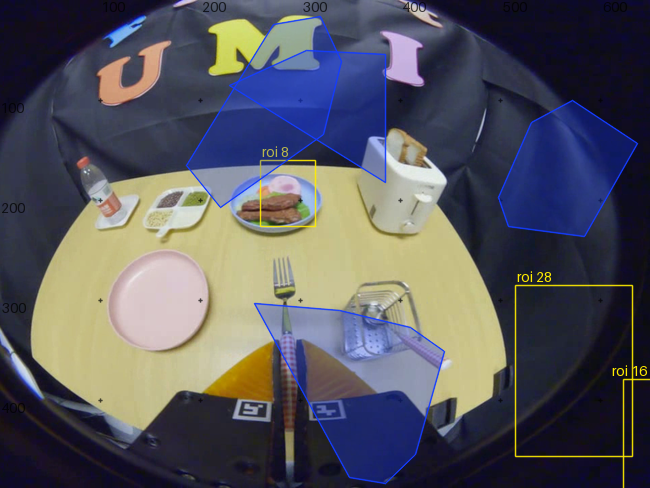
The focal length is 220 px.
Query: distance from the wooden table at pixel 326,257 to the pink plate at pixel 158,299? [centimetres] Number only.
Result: 32
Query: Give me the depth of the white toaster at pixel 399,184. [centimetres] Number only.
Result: 37
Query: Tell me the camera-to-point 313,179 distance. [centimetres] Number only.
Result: 58
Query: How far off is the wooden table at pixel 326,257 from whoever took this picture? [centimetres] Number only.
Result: 41
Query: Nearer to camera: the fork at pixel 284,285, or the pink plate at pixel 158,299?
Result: fork
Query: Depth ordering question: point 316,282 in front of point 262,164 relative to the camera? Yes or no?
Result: yes
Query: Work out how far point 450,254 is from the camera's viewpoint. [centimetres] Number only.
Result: 46
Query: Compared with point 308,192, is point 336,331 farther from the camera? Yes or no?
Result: no
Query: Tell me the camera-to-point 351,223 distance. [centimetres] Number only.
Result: 48
